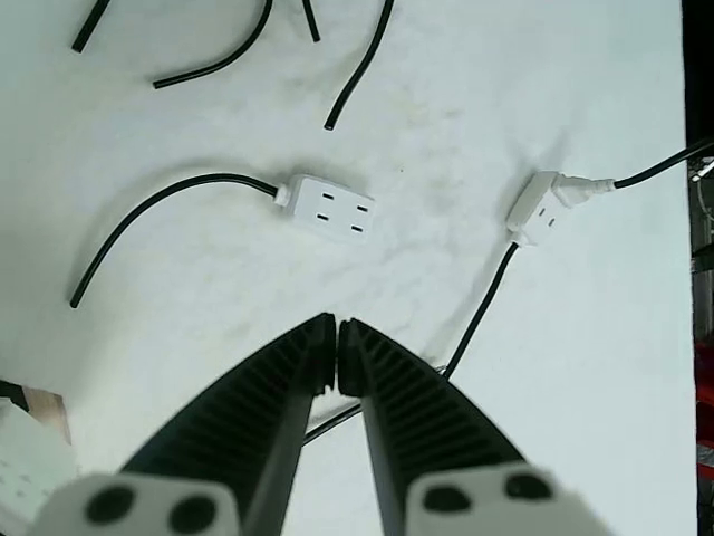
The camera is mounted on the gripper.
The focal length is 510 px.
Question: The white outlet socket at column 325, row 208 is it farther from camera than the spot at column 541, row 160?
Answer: nope

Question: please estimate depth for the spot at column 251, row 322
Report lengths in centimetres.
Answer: The depth is 28.0 centimetres.

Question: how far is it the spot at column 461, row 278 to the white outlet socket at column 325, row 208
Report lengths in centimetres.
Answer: Looks like 11.7 centimetres.

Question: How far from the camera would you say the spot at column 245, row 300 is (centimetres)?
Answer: Estimated at 27.8 centimetres.

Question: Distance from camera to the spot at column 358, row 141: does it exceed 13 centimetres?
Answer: yep

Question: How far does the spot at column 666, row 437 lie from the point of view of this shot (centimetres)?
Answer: Around 44.1 centimetres.

